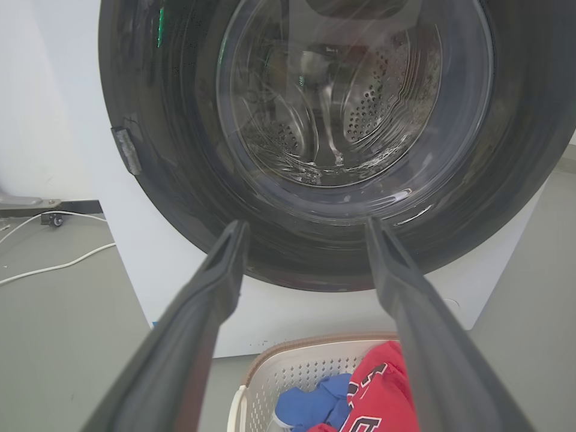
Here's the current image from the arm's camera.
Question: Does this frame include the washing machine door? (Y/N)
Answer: Y

